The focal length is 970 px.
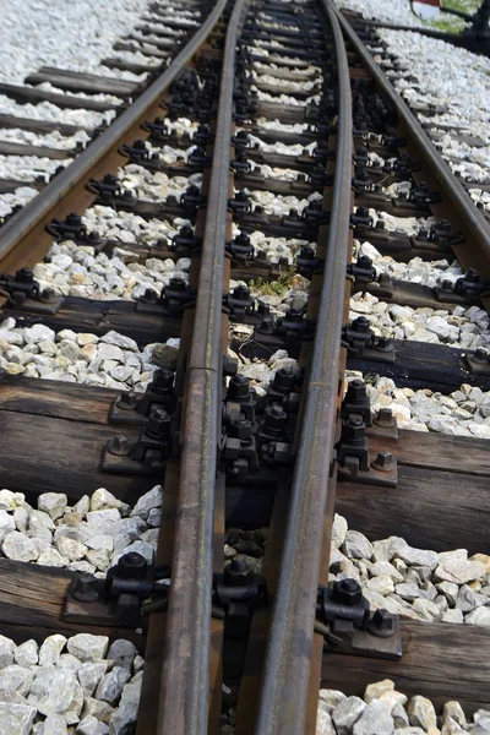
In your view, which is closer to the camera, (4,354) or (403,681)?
(403,681)

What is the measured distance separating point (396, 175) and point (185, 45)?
3350mm

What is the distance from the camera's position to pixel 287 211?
17.4 ft

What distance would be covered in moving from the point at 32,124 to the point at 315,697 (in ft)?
16.8

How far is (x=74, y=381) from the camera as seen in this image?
10.5 ft

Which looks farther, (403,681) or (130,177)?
(130,177)

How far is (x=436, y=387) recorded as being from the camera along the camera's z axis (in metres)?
3.51

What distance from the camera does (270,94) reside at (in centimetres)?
822

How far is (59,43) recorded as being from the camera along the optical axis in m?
8.98

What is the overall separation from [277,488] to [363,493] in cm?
29

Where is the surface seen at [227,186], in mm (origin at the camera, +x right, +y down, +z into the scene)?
(-89, -904, 4852)

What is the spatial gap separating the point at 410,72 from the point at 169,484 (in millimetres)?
8417

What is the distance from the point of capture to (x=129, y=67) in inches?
334

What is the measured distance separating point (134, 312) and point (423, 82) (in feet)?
22.6

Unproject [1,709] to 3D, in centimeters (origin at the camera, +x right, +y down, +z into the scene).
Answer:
(-48, 68, 193)

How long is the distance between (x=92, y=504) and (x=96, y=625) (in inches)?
19.5

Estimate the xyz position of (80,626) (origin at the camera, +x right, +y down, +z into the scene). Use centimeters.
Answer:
(-37, 58, 218)

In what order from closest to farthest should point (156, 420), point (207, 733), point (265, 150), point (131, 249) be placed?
point (207, 733)
point (156, 420)
point (131, 249)
point (265, 150)

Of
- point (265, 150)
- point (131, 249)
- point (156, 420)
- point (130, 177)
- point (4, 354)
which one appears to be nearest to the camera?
point (156, 420)

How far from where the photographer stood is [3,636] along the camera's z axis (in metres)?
2.15

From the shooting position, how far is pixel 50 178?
15.9 feet

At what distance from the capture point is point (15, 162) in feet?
18.2

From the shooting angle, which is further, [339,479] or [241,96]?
[241,96]
